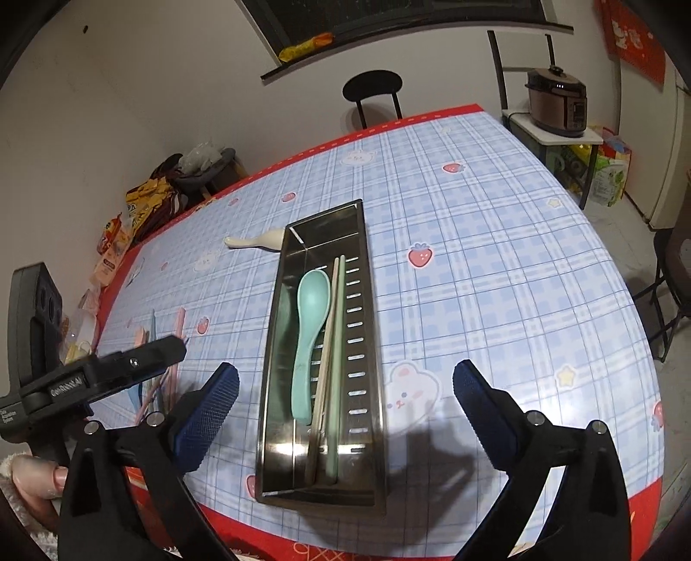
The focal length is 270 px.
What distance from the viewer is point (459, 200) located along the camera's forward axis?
274 mm

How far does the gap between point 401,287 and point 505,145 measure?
0.934 feet

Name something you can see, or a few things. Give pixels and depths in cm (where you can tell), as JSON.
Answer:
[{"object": "green chopstick", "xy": [337, 345], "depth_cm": 23.2}, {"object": "teal spoon", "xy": [309, 332], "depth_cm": 23.5}, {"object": "rice cooker", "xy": [557, 104]}, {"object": "steel utensil tray", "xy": [372, 328], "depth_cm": 18.8}, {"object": "black chair", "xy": [374, 93], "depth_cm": 82.1}, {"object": "cream spoon", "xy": [259, 240], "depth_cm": 36.4}]

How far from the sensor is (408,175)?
0.337 m

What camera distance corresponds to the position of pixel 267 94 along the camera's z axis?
0.960 meters

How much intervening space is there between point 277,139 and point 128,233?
83.6 cm

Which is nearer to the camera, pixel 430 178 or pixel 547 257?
pixel 547 257

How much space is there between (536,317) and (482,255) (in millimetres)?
79

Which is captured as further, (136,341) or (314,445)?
(136,341)

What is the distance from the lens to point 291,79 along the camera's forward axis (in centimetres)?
90.5

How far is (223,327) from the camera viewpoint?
0.313 meters

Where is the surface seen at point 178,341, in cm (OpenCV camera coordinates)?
(-10.4, 3.4, 14.1)

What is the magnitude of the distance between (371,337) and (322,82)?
120.5 cm

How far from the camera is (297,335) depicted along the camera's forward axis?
0.814ft

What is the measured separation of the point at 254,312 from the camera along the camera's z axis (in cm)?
30.4

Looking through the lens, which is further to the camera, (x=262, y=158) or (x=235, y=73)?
(x=262, y=158)

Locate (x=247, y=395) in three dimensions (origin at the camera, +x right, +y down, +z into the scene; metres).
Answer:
(-0.098, 0.111, 0.242)

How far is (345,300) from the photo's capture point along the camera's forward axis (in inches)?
10.22
